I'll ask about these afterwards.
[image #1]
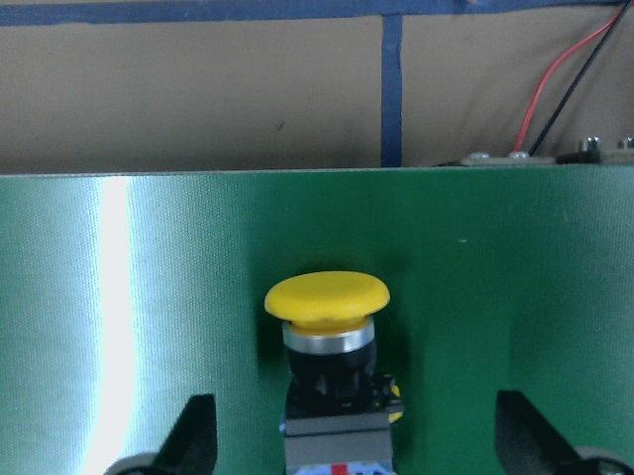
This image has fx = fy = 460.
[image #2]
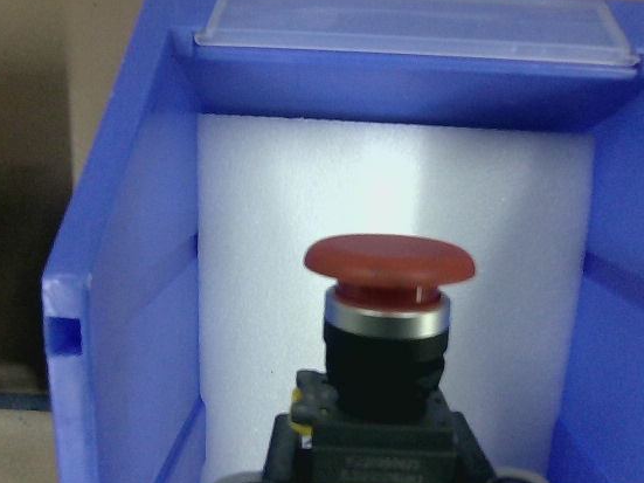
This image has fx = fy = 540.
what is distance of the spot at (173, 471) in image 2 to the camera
~21.8 centimetres
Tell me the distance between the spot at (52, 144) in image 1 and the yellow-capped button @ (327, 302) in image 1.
~17.7 centimetres
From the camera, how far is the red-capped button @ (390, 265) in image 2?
~12.5 centimetres
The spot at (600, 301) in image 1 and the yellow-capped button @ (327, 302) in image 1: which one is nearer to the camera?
The yellow-capped button @ (327, 302) in image 1
